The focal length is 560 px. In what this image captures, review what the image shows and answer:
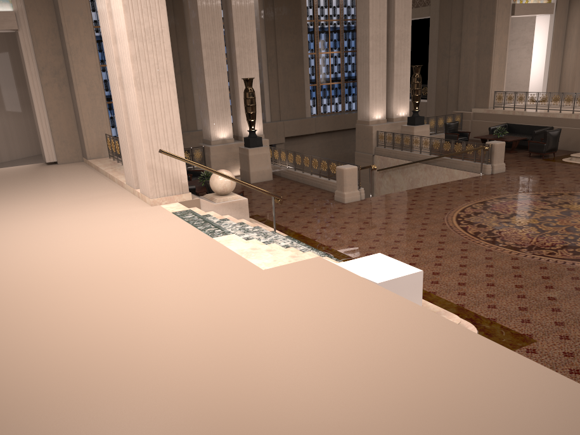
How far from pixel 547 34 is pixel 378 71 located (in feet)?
27.5

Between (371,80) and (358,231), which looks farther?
(371,80)

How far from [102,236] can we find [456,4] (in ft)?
60.1

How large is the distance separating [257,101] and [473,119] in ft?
29.3

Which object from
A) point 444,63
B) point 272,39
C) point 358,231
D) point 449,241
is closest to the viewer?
point 449,241

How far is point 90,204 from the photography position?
10.2 metres

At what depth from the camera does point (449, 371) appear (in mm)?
4068

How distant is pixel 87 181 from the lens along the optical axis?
12.4 m

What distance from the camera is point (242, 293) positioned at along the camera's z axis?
18.8 feet

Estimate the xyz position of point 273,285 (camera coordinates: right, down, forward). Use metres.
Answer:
(-0.18, 0.73, 5.92)

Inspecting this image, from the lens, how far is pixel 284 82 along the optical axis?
2518cm

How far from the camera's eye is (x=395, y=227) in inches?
438

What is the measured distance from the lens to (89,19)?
14087 millimetres

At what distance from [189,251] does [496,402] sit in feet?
14.9

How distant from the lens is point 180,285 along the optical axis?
609cm

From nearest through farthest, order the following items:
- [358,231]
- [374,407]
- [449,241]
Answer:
[374,407], [449,241], [358,231]

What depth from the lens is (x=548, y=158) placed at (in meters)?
17.1

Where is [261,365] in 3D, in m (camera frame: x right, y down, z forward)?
(-0.23, 1.16, 4.30)

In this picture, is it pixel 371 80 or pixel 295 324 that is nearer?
pixel 295 324

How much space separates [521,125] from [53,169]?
14.9 metres

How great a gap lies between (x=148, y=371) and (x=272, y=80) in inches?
858

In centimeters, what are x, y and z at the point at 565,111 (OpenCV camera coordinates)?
(909, -346, 1903)

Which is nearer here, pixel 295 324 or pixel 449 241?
pixel 295 324
